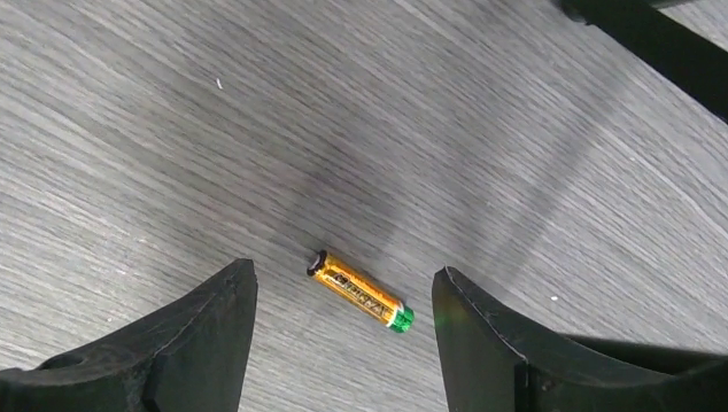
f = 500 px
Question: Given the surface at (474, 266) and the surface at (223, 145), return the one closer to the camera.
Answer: the surface at (223, 145)

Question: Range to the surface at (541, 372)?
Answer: 6.6 cm

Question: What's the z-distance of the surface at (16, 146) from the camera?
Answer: 14.3 cm

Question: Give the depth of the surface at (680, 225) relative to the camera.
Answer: 21.9 cm

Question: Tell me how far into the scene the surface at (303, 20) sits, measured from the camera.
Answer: 15.8 cm

